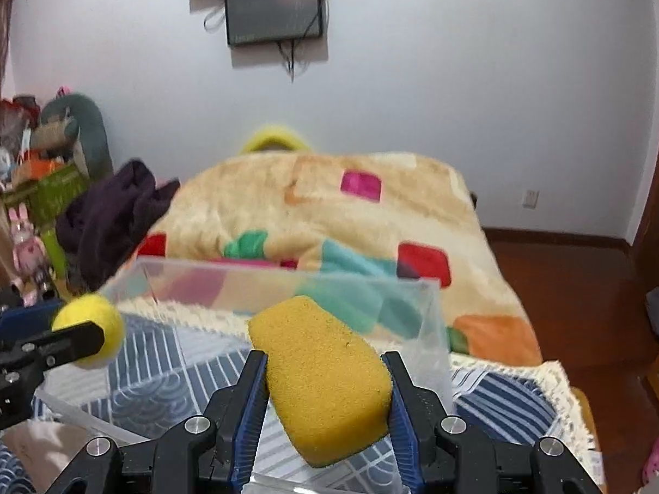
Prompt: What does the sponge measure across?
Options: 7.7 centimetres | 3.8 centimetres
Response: 3.8 centimetres

